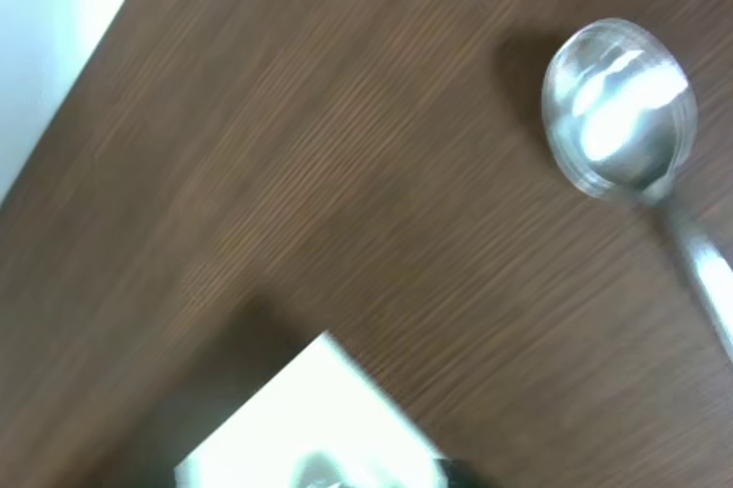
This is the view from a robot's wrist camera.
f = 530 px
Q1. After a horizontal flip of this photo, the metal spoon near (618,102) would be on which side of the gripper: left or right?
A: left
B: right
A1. A

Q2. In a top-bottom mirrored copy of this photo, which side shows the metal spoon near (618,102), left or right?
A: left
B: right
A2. B

